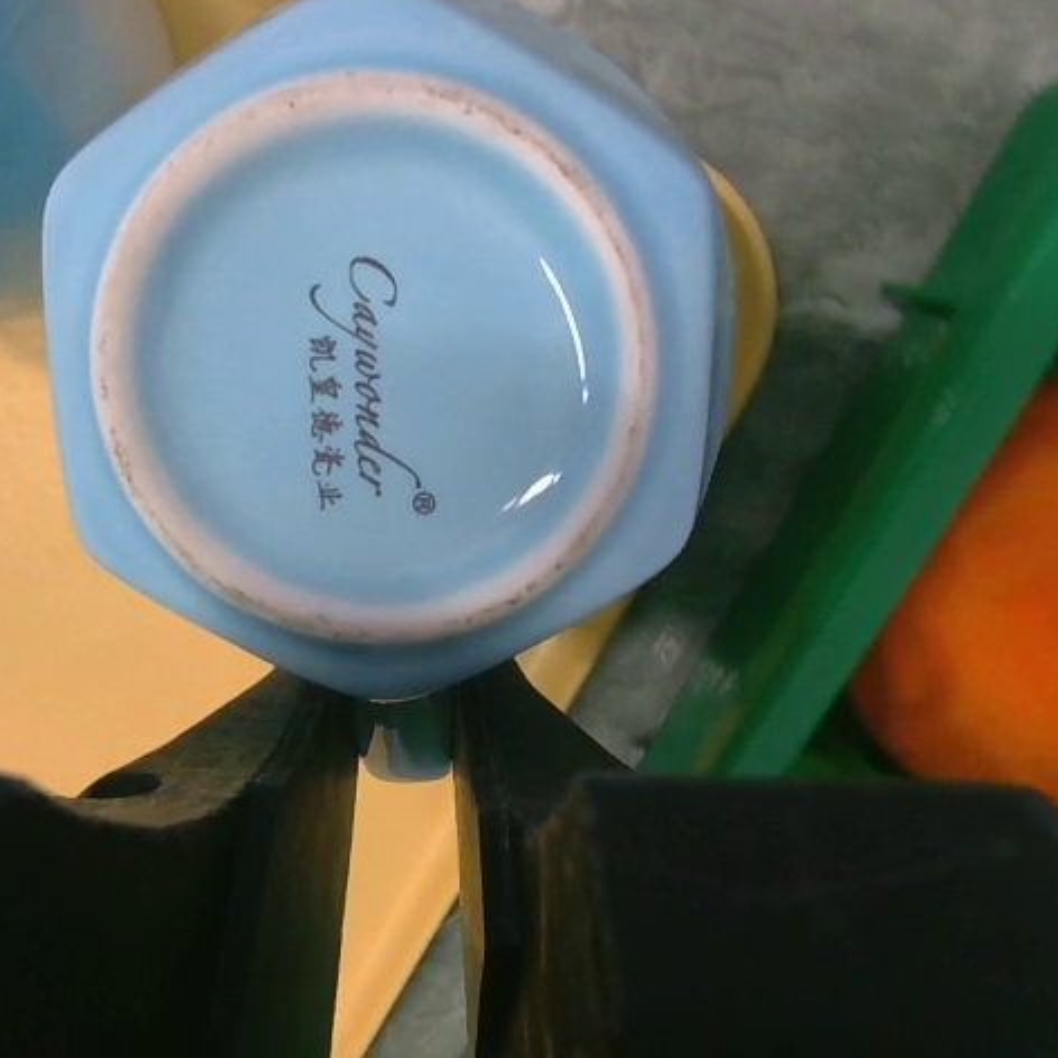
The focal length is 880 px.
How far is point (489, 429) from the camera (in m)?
0.07
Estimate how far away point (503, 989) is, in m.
0.06
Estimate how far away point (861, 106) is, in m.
0.17
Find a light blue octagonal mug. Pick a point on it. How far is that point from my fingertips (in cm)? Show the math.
Where the fingertips would meet: at (407, 625), depth ~ 14.9 cm
Light blue octagonal mug: at (388, 285), depth ~ 7.0 cm
Forward = object depth - fingertip depth = 7.0 - 14.9 = -7.9 cm
Right of the fingertips ~ 0.1 cm
Down from the fingertips ~ -3.7 cm
Distance = sqrt(forward**2 + right**2 + down**2) = sqrt((-7.9)**2 + 0.1**2 + (-3.7)**2) = 8.7 cm
